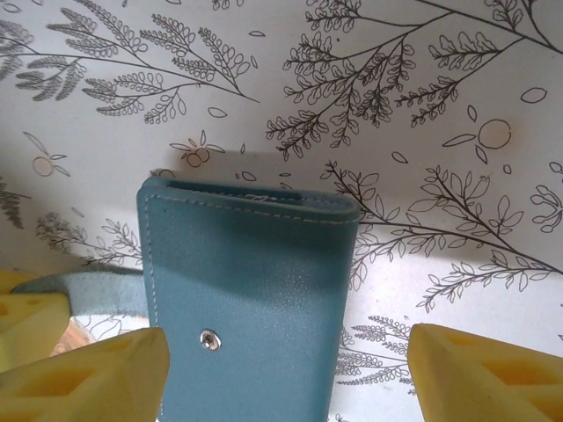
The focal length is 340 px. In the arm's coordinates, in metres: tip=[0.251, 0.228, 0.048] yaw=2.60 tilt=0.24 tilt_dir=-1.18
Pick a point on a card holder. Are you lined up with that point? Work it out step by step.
Card holder: at (255, 290)
Spot straight below the gripper: (296, 310)
Gap right in the picture ~ -0.013 m
Gap up in the picture ~ 0.005 m
Picture right, in the arm's axes = (cos(yaw), sin(yaw)) = (cos(2.60), sin(2.60)) = (-0.857, 0.516)
Picture up, in the arm's axes = (-sin(yaw), cos(yaw)) = (-0.516, -0.857)
Move = gap right * picture right + gap up * picture up = -0.013 * (-0.857, 0.516) + 0.005 * (-0.516, -0.857) = (0.009, -0.011) m
Goal = tip + move = (0.251, 0.228) + (0.009, -0.011) = (0.260, 0.217) m
Length of the move = sqrt(0.009**2 + (-0.011)**2) = 0.014 m
Lined up (within 0.02 m)? 0.014 < 0.02, so yes
